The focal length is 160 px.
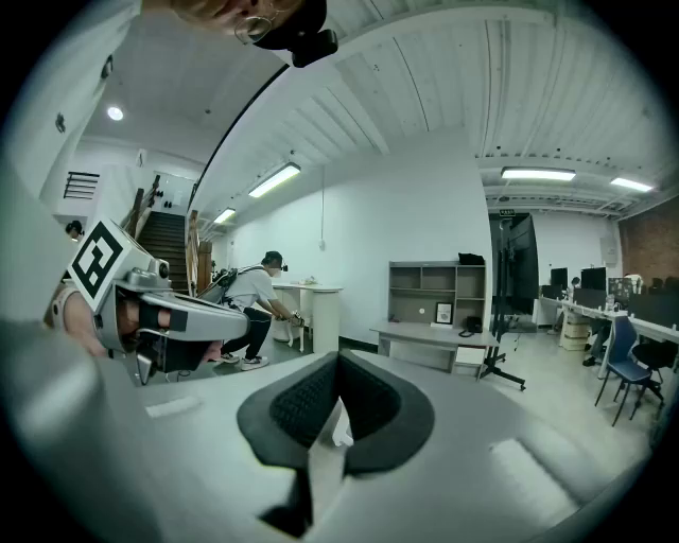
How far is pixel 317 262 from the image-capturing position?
7.478 feet

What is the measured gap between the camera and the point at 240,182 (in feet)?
8.415

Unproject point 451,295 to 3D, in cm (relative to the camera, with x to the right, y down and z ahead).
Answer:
(106.6, 21.9, 132.7)

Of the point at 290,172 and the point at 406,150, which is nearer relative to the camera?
the point at 406,150

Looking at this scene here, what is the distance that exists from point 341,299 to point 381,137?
2.003 m

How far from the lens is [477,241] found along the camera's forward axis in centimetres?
119.7

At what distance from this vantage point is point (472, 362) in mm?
876

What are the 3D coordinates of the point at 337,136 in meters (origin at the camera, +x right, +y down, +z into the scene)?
(-0.009, -1.800, 1.751)

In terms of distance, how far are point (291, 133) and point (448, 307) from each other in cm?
269.9

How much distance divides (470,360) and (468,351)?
74 millimetres

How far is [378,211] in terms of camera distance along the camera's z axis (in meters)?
1.772

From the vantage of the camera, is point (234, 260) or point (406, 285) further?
point (234, 260)

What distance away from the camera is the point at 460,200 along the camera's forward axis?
1.268 meters

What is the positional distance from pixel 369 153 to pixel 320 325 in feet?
7.343

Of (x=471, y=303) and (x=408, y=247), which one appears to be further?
(x=408, y=247)

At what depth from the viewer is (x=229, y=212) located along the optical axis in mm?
3116

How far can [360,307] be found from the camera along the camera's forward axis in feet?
6.164

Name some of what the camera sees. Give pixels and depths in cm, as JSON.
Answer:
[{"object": "desk", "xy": [434, 338], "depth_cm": 105.1}]
